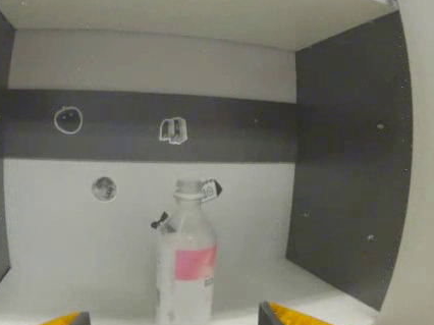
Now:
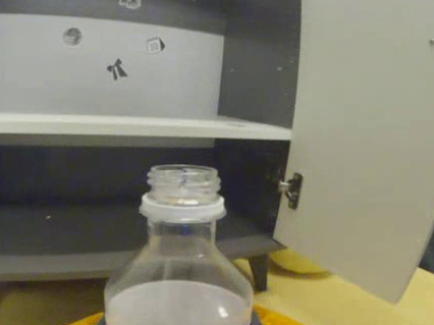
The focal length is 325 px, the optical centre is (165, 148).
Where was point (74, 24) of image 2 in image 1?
[105, 172]
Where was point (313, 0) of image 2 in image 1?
[430, 149]
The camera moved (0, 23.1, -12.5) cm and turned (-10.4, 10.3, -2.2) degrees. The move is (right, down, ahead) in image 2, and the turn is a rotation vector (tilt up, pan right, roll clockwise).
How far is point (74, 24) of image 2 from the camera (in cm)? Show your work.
Match in image 1: (105, 172)
Lens distortion: too large to triangulate
Estimated depth: about 59.5 cm
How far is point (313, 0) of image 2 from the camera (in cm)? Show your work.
Match in image 1: (430, 149)
Lens distortion: too large to triangulate
Estimated depth: about 44.2 cm
